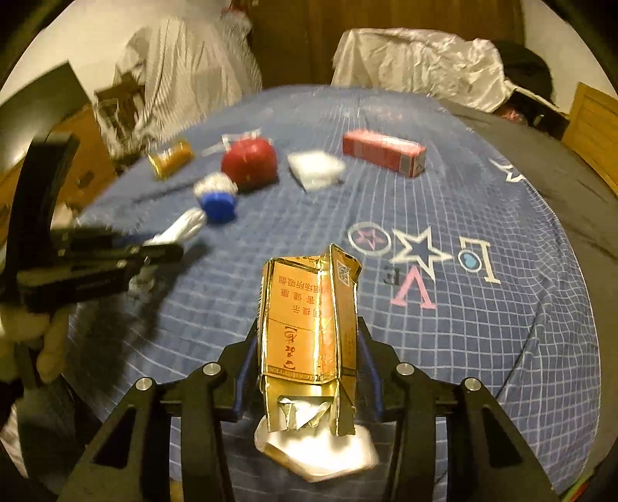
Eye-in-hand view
How far does the camera sit from the point at x=280, y=144 in centimetres? Reply in plain English. Answer: The point at x=280, y=144 sits 39.3 centimetres from the camera.
At what distance from the camera does the point at x=177, y=341 appear in centimetres? Reply in plain English. Answer: The camera sees the point at x=177, y=341 at a depth of 15.9 centimetres.
What's the distance to the point at x=262, y=309 from the camera position in centimetres? Reply in plain English. Answer: From the viewpoint of this photo, the point at x=262, y=309 is 9.9 centimetres away.
I'm checking: the point at x=286, y=277 further than 19 centimetres from the camera? Yes or no? Answer: No.
Assess if the point at x=433, y=297 is at a larger distance from the camera than the point at x=347, y=122. Yes or no? Answer: No.
What depth does the camera see the point at x=476, y=301 at in centimetres? Reply in plain English. Answer: By my estimate, the point at x=476, y=301 is 15.8 centimetres from the camera.
